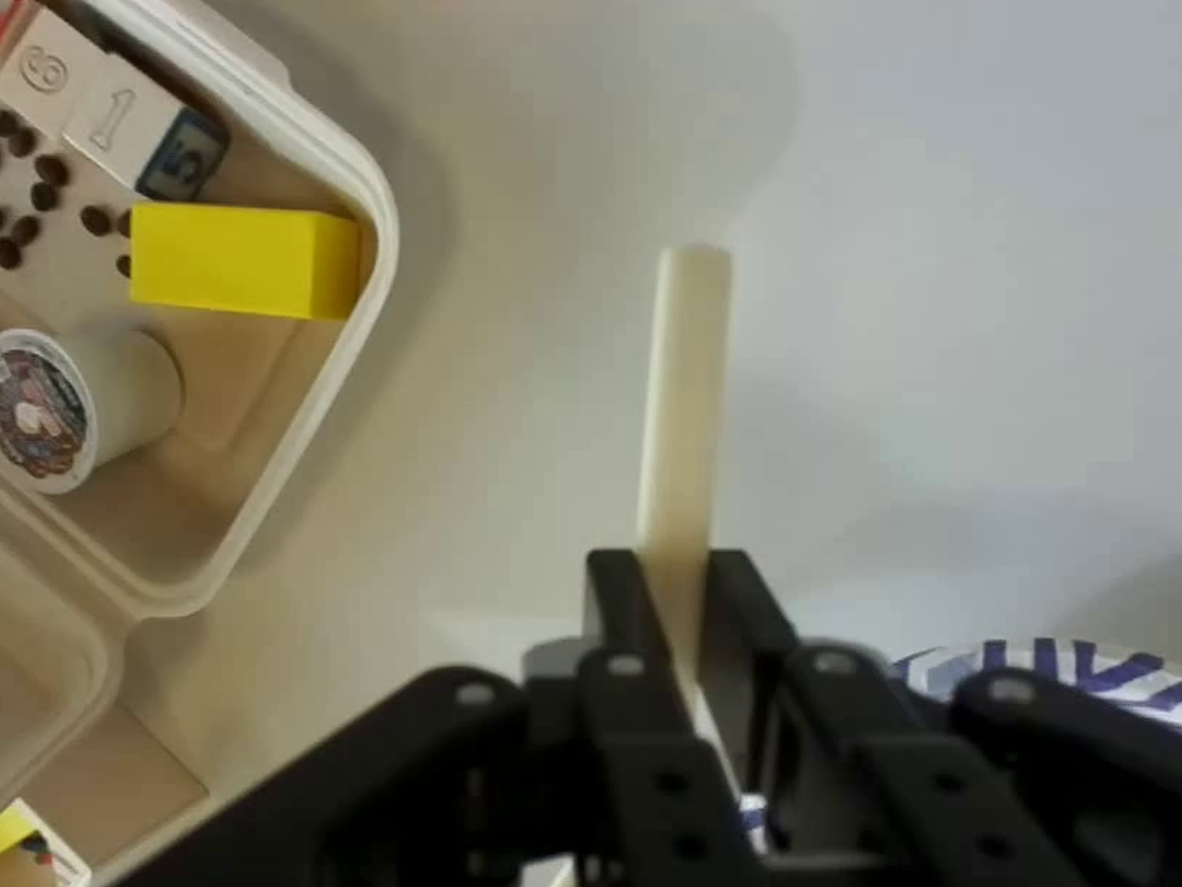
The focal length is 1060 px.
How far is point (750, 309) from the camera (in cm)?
29.3
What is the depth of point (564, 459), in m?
0.318
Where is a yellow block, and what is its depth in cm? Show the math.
Location: (224, 257)
Edge pixels: (240, 311), (248, 208)
Span in the image = √((248 - 240)² + (311 - 208)²) = 103 px
Real span ≈ 2.9 cm
Depth = focal length × real span / span in the image = 1060 × 2.9 / 103 = 29.8 cm
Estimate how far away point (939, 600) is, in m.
0.290
